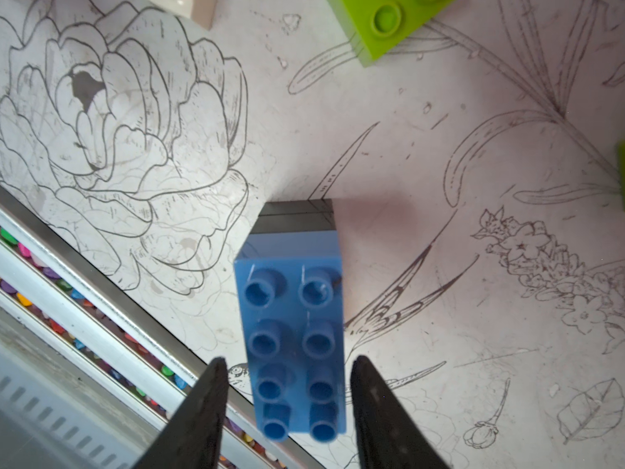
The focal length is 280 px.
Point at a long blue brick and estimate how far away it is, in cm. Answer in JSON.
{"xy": [291, 314], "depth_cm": 8.1}
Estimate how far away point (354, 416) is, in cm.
9.5
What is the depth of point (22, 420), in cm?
20.0
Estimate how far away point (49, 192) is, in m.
0.144
